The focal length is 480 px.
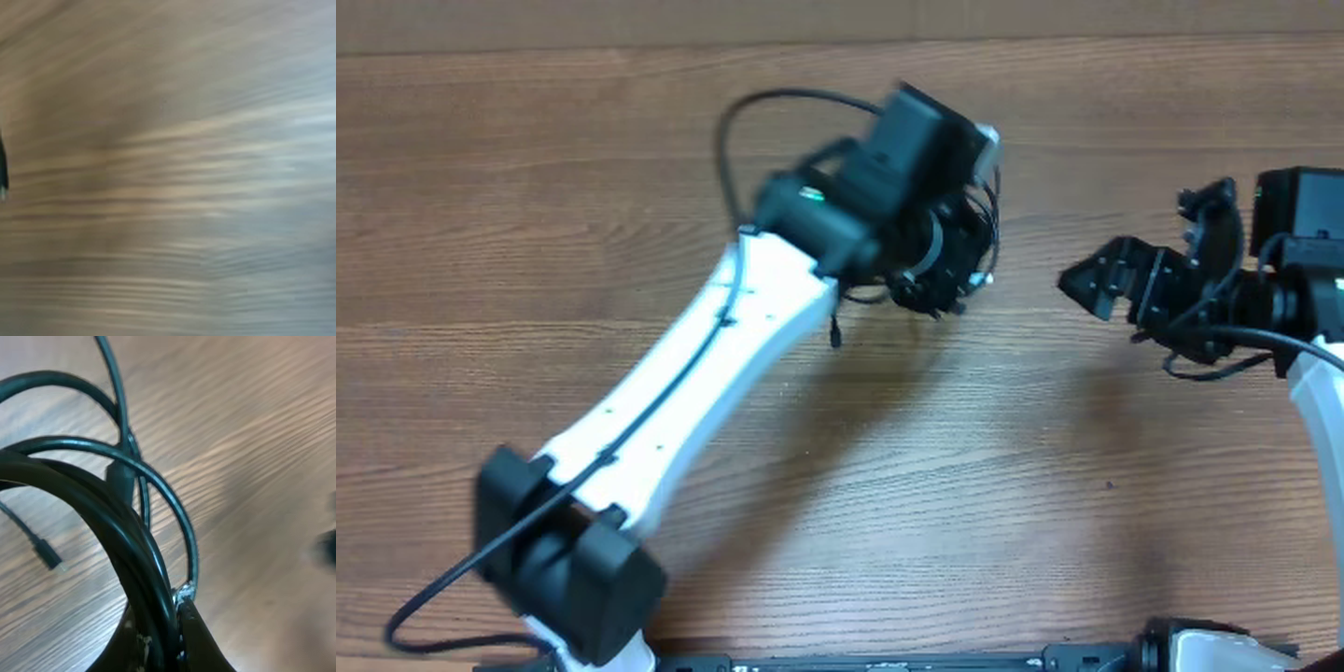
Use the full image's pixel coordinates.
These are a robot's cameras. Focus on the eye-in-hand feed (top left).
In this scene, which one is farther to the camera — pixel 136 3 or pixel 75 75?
pixel 75 75

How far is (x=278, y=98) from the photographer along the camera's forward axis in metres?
0.261

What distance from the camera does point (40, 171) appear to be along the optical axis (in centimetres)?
33.2

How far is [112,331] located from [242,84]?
17.5cm

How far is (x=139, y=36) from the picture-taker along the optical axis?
0.295 metres

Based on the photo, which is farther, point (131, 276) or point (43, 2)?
point (43, 2)

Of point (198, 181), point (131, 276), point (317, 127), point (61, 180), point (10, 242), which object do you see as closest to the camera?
point (317, 127)

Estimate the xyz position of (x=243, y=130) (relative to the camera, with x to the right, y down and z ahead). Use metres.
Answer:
(0.040, -0.020, 0.269)

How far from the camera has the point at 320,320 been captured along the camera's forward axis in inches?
10.03

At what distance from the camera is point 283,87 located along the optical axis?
260 millimetres

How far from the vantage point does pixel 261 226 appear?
0.266 metres

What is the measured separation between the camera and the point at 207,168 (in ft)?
0.914

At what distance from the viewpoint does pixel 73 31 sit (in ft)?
1.036

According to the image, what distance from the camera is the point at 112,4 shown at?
0.302m

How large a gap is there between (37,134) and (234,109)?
14.2 cm

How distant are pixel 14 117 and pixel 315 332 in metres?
0.241

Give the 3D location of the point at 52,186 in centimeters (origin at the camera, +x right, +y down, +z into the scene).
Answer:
(-8.1, 1.3, 32.7)

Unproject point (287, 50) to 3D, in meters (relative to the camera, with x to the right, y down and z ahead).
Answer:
(0.060, -0.059, 0.258)

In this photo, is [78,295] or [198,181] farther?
[78,295]

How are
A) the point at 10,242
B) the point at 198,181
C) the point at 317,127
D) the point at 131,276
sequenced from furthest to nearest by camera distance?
the point at 10,242 → the point at 131,276 → the point at 198,181 → the point at 317,127

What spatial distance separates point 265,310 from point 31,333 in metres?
0.178

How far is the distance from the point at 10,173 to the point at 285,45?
0.676 feet

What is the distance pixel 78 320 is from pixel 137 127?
0.140m
